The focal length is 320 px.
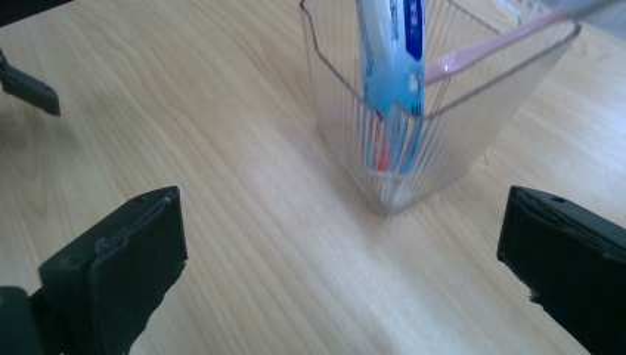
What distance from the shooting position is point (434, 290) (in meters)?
0.195

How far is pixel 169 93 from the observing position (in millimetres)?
303

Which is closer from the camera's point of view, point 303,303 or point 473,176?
point 303,303

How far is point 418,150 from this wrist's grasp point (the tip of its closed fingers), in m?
0.071

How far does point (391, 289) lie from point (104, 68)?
1.139 feet

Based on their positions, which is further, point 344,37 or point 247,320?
point 344,37

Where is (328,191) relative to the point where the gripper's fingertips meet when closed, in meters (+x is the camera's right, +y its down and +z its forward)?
(0.003, 0.004, 0.124)

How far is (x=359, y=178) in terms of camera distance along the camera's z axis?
23.1 cm

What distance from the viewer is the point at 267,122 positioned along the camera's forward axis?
276mm

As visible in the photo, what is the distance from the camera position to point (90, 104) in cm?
30.2

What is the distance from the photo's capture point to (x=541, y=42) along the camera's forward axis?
0.536ft

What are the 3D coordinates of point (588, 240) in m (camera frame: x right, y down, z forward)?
(0.056, 0.013, 0.064)

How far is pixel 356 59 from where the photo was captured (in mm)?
242

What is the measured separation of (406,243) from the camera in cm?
21.2

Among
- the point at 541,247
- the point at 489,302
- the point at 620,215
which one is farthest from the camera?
the point at 620,215

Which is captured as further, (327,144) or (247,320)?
(327,144)

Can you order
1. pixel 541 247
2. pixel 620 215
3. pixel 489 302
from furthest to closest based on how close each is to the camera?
pixel 620 215
pixel 489 302
pixel 541 247

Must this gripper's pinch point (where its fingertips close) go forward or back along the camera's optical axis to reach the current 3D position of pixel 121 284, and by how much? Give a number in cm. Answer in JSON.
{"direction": "back", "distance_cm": 5.1}

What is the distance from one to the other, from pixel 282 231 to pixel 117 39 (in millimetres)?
306

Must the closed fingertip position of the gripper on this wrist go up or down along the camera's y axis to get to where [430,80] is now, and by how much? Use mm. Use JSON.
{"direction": "up", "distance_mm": 65}

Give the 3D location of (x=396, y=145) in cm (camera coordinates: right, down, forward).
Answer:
(4.3, -1.6, 16.4)

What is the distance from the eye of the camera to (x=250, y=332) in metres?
0.189

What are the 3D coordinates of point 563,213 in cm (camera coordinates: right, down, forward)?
(5.6, 0.8, 7.2)

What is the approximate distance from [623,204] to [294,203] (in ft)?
0.740

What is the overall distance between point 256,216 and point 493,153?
18.6 cm

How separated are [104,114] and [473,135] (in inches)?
12.05

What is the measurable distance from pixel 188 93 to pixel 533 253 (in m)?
0.298
